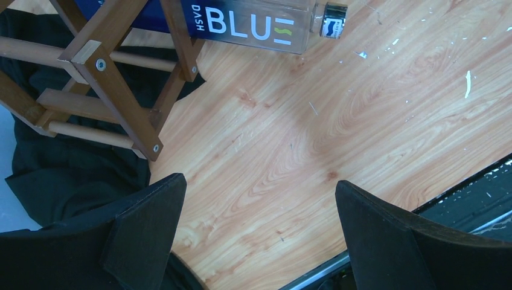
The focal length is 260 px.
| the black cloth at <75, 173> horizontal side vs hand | Left |
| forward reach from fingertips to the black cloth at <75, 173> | 14 cm |
